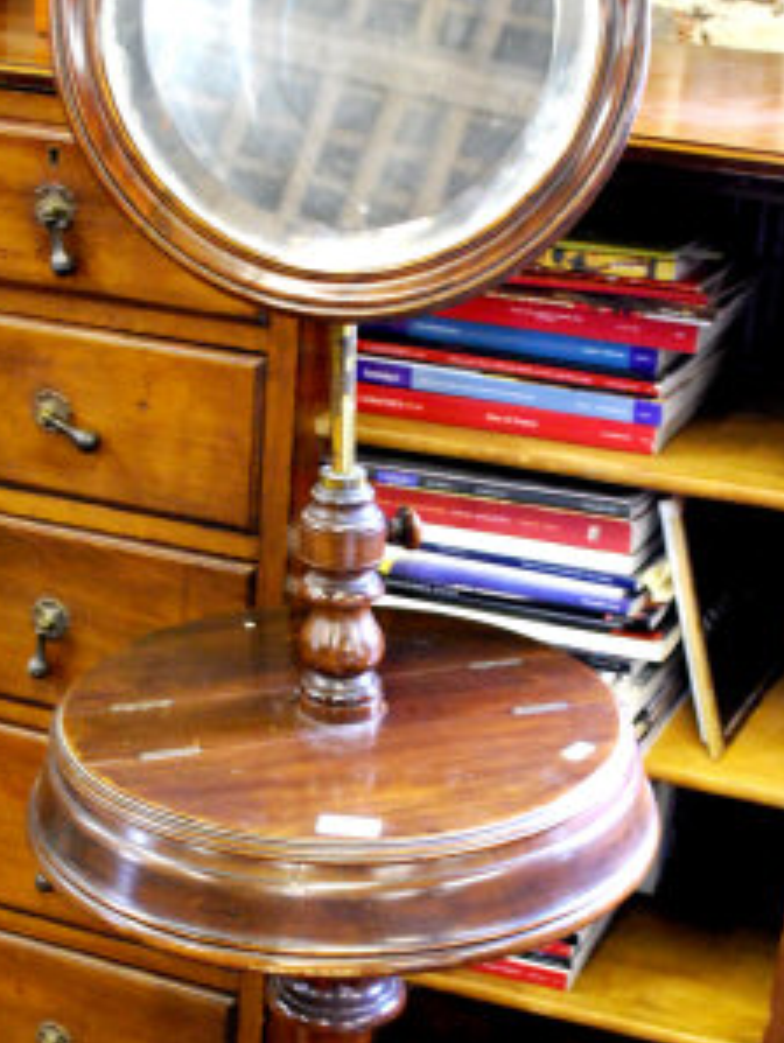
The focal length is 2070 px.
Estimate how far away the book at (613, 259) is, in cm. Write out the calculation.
Endpoints: (540, 258), (718, 267)
True size ≈ 16.8 cm
Size in pixels = √((718 - 540)² + (267 - 258)²) = 178 px
Depth = focal length · true size / size in pixels = 2070 · 16.8 / 178 = 195.4 cm
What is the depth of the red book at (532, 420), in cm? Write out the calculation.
Endpoints: (358, 400), (666, 442)
True size ≈ 30.7 cm
Size in pixels = √((666 - 358)² + (442 - 400)²) = 311 px
Depth = focal length · true size / size in pixels = 2070 · 30.7 / 311 = 204.3 cm
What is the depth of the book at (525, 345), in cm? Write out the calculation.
Endpoints: (372, 325), (673, 366)
True size ≈ 29.8 cm
Size in pixels = √((673 - 372)² + (366 - 325)²) = 304 px
Depth = focal length · true size / size in pixels = 2070 · 29.8 / 304 = 202.9 cm
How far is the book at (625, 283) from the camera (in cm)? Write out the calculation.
Endpoints: (528, 267), (740, 288)
True size ≈ 20.4 cm
Size in pixels = √((740 - 528)² + (288 - 267)²) = 213 px
Depth = focal length · true size / size in pixels = 2070 · 20.4 / 213 = 198.3 cm
